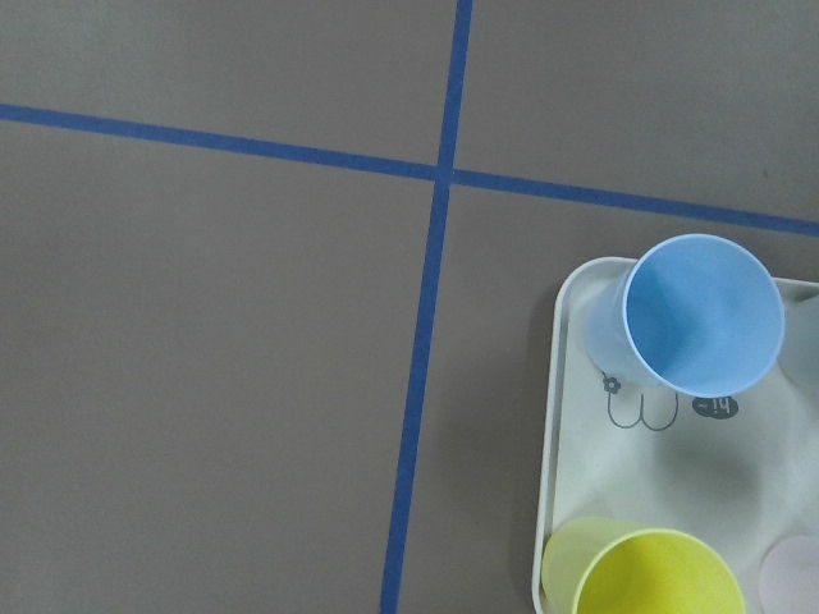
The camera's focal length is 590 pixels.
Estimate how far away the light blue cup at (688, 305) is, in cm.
31.2
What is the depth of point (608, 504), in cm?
32.2
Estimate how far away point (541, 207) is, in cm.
33.7
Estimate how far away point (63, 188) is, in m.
0.317
